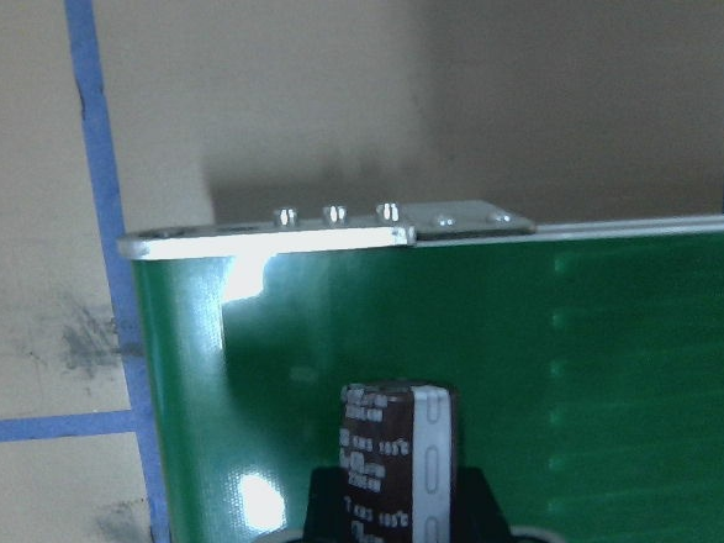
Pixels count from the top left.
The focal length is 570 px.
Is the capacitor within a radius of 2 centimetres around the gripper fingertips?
nope
